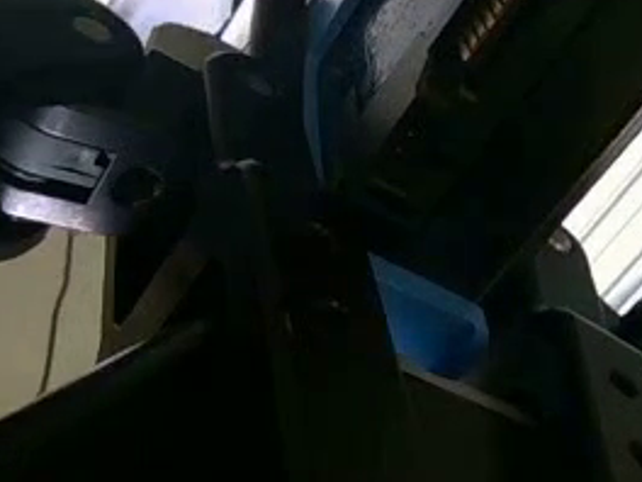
need distance the spot at (545, 74) to the spot at (314, 157)
a. 5.2 centimeters b. 1.6 centimeters c. 9.3 centimeters d. 2.9 centimeters
d. 2.9 centimeters
Less than 20 centimeters from the camera: is that where the spot at (297, 349) is?
a. No b. Yes
b. Yes
What distance separates the spot at (475, 412) from the spot at (628, 293)?
a. 28.3 centimeters b. 14.1 centimeters c. 57.1 centimeters d. 7.0 centimeters
c. 57.1 centimeters
